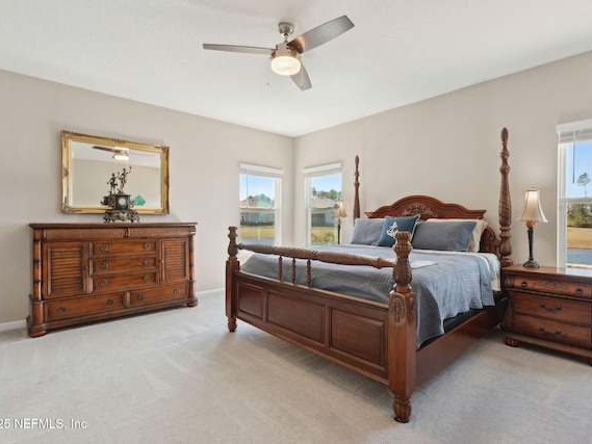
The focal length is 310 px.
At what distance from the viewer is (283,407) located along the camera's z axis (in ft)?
6.34

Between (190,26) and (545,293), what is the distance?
12.2 feet

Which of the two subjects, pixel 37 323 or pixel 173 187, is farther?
pixel 173 187

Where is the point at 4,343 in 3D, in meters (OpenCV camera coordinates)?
(-2.71, 1.13, 3.00)

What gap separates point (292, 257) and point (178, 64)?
2290 millimetres

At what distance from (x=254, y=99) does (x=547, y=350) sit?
4083 millimetres

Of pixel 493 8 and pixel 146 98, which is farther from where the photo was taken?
pixel 146 98

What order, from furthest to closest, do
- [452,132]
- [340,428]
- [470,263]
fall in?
1. [452,132]
2. [470,263]
3. [340,428]

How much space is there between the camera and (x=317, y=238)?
562 centimetres

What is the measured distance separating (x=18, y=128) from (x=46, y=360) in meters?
2.46

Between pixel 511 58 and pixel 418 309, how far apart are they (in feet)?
8.97

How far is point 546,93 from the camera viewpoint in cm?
306

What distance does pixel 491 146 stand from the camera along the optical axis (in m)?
3.44

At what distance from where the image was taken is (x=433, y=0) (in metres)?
2.18

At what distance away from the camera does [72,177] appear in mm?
3756

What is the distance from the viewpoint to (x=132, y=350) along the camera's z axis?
2805 mm

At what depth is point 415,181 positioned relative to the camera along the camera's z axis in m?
4.13

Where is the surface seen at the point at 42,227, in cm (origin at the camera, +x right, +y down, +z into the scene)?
(-251, 5, 318)

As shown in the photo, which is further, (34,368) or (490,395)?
(34,368)

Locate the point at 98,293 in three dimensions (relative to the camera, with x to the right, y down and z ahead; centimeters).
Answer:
(-218, 79, 353)

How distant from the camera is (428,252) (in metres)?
3.20

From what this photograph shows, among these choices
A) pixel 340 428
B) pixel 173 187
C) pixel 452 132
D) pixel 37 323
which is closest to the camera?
pixel 340 428

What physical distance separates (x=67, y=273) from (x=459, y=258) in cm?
389
